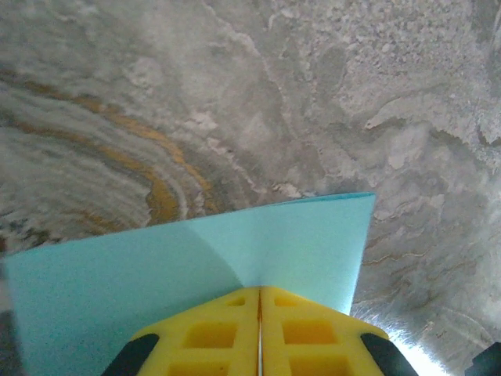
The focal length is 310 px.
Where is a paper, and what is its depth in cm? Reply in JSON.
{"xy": [84, 294], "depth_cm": 6.5}
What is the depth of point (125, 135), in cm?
6.1
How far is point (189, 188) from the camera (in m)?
0.072
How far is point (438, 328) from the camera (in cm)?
19.1
